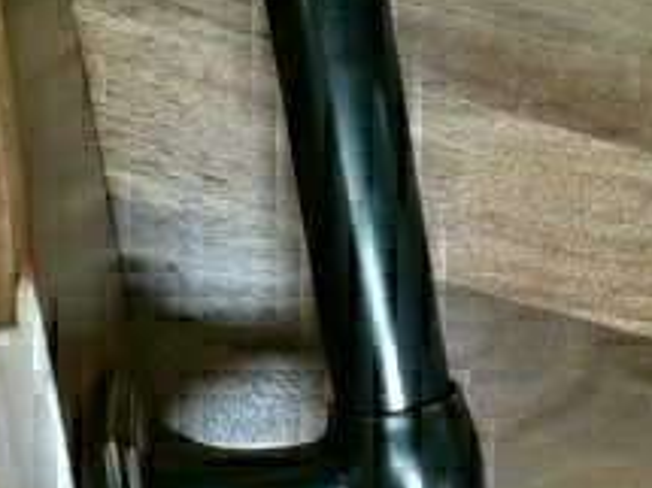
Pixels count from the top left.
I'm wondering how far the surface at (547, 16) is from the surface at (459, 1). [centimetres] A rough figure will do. Going straight from the surface at (459, 1) to the surface at (547, 16) covers 2 centimetres.
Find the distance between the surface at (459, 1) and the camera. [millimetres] The distance between the lens and the surface at (459, 1) is 224 millimetres.
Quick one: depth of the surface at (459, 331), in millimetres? The depth of the surface at (459, 331) is 235 millimetres.
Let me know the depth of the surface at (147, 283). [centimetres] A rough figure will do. The surface at (147, 283) appears at a camera distance of 22 centimetres.
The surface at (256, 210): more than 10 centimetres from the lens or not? yes
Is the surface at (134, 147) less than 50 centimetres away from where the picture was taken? yes
